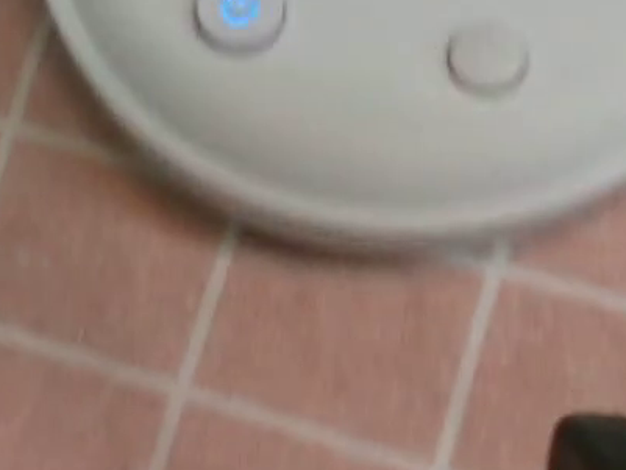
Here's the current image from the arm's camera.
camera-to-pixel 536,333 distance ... 0.27 m
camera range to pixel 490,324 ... 0.27 m
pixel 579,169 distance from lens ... 0.25 m
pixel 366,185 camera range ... 0.25 m
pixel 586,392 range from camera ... 0.27 m
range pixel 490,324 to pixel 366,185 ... 0.04 m
